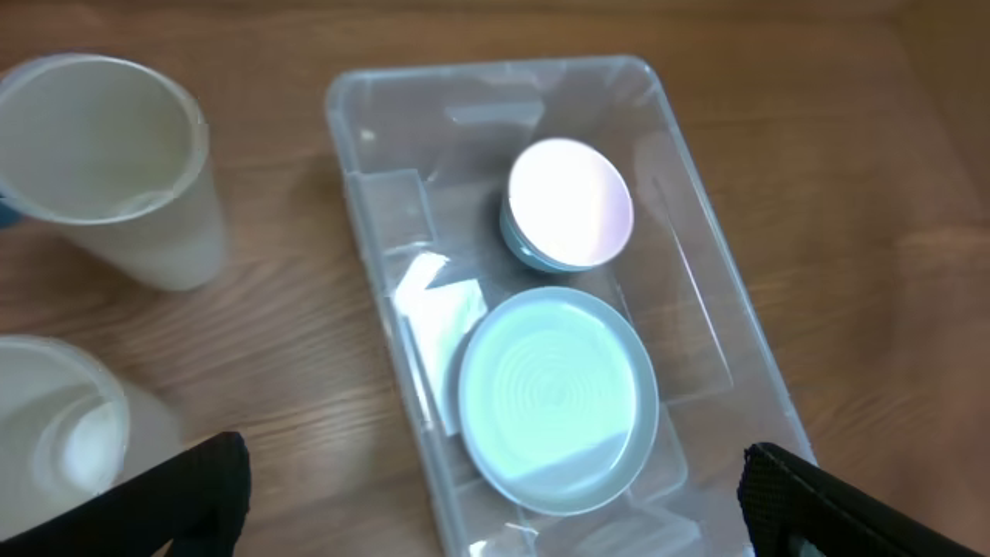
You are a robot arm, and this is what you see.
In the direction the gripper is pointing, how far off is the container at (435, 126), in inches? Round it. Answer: 13
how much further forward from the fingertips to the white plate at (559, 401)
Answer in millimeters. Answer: 281
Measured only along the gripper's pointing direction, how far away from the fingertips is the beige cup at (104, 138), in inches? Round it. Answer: 9
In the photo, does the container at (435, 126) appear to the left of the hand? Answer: Yes
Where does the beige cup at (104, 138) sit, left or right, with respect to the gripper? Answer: left
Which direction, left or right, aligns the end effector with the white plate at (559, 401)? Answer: right
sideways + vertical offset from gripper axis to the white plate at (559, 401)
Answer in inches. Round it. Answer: right 2, then down 9
